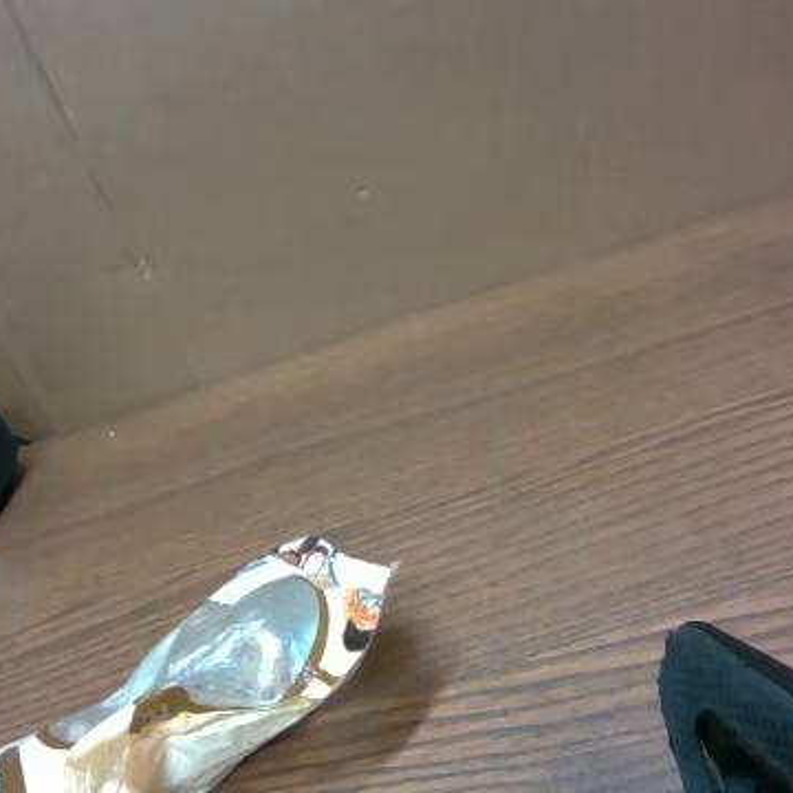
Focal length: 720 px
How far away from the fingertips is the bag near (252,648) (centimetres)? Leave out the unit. 19.3
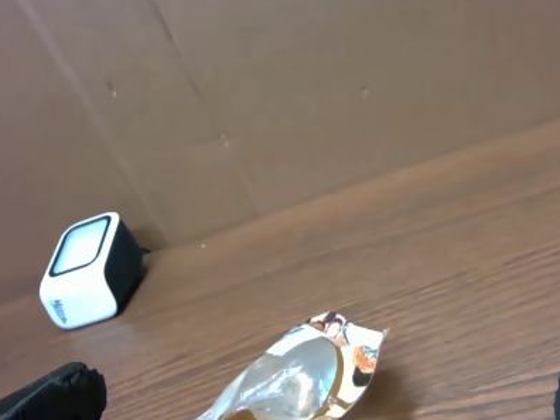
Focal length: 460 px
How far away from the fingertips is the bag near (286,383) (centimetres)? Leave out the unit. 19.4
